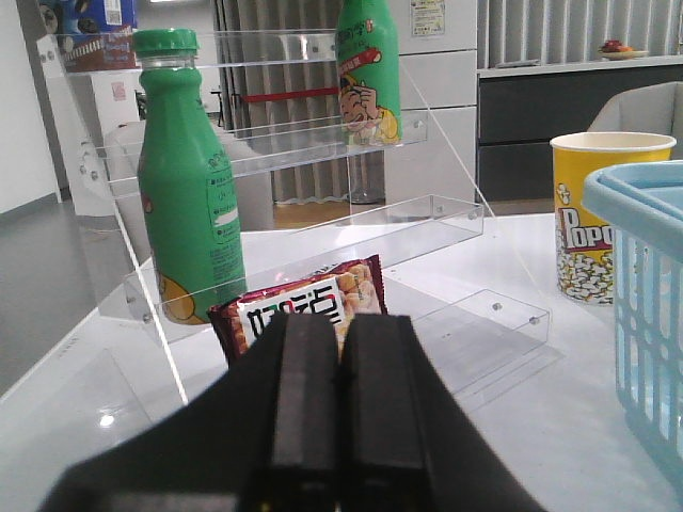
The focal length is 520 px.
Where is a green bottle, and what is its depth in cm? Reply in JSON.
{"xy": [187, 181], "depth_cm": 35.5}
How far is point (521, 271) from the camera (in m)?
0.69
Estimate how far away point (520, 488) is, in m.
0.07
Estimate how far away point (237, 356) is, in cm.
35.0
